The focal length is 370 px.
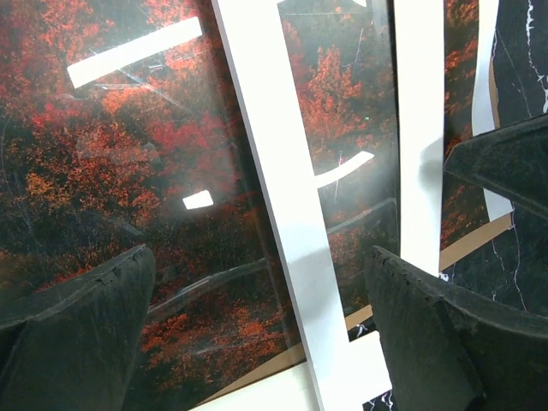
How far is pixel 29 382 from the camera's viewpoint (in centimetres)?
6.9

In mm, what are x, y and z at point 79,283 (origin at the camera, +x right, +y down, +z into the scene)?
(-52, 21, 97)

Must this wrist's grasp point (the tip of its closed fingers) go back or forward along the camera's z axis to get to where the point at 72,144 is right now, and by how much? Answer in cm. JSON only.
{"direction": "back", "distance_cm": 1.9}

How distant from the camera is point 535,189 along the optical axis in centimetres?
14.7

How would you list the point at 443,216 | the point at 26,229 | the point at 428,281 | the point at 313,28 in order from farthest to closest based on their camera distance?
the point at 443,216 → the point at 313,28 → the point at 26,229 → the point at 428,281

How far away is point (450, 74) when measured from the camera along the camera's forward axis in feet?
0.619

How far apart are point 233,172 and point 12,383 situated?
10.6cm

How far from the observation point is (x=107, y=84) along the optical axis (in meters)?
0.130

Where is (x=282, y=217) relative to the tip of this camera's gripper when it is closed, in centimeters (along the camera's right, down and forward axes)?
(1.0, -1.4, 1.8)

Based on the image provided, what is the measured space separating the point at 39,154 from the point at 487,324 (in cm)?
14.1

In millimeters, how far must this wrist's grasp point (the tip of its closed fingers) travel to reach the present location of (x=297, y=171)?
42

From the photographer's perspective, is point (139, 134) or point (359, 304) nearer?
point (139, 134)

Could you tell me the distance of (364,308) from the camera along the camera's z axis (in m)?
0.200

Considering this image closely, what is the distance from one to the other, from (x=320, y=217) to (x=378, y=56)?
7.8 centimetres

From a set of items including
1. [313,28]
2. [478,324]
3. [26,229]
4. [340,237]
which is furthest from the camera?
[340,237]

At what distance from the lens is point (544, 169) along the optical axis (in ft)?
0.472

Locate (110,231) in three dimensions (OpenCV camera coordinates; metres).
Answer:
(-0.064, 0.010, 0.141)

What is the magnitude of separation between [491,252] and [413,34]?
14.1cm

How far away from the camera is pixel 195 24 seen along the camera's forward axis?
13.7 cm

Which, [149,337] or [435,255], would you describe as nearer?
[149,337]

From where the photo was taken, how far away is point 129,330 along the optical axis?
12.1 centimetres

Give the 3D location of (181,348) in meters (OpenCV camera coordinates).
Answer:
(-0.042, 0.064, 0.163)

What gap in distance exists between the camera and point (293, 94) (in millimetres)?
158

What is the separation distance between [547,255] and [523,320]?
0.227 m

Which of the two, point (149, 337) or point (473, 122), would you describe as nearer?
point (149, 337)

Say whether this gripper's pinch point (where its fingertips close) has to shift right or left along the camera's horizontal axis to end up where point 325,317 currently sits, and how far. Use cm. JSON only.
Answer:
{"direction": "right", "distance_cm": 3.3}

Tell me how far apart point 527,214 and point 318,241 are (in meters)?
0.154
